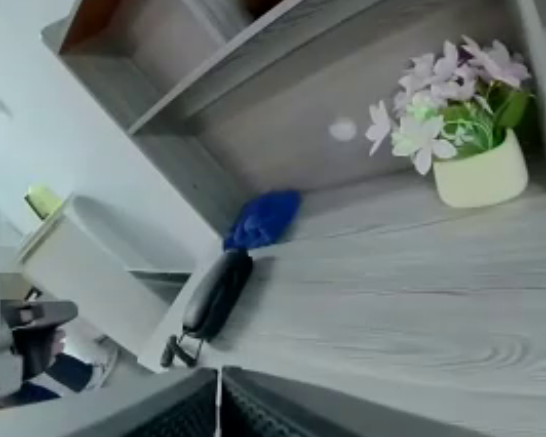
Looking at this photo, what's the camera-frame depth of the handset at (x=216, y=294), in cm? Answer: Approx. 51.5 cm.
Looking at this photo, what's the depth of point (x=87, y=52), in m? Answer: Approx. 0.506 m.
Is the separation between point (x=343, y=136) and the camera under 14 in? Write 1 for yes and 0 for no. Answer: 0
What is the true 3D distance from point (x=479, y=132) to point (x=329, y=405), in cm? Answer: Approx. 38.3 cm.
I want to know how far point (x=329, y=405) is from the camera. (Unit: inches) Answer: Approx. 3.3 in.
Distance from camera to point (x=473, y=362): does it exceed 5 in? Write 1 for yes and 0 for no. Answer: 1
